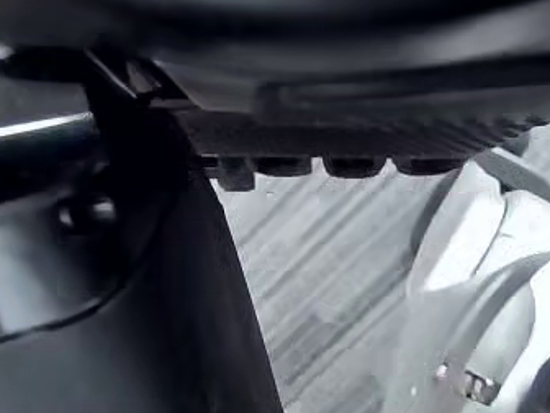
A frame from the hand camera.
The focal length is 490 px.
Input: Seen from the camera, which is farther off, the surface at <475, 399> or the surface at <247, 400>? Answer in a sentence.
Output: The surface at <475, 399> is deeper.
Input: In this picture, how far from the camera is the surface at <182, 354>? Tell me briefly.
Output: Approximately 6 centimeters.
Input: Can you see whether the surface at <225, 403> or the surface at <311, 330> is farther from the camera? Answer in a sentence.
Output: The surface at <311, 330> is the more distant one.
